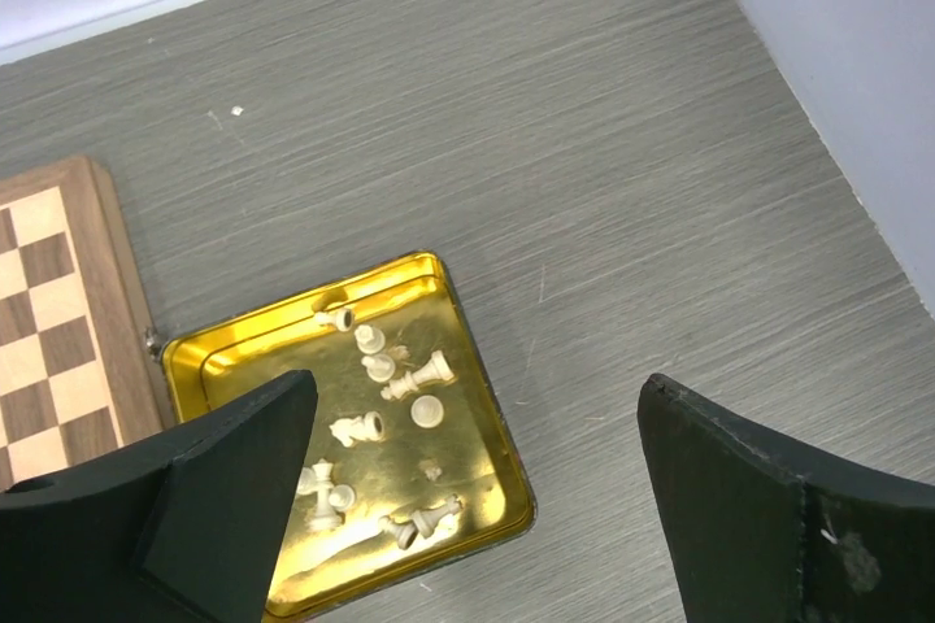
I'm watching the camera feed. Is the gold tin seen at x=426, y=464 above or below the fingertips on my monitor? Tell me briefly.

In the camera image, the gold tin seen at x=426, y=464 is below the fingertips.

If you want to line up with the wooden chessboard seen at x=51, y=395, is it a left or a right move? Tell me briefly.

Easy: left.

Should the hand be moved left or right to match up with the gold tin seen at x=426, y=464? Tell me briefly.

Hmm, left.

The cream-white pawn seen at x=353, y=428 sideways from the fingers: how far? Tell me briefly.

About 0.078 meters to the left.

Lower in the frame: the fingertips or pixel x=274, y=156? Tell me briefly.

The fingertips are lower in the frame.

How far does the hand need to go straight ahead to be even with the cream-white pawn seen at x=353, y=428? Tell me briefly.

Approximately 0.091 meters.

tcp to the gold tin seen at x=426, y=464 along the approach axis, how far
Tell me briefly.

Approx. 0.072 meters.

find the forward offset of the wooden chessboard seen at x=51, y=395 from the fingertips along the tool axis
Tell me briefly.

Approximately 0.099 meters.

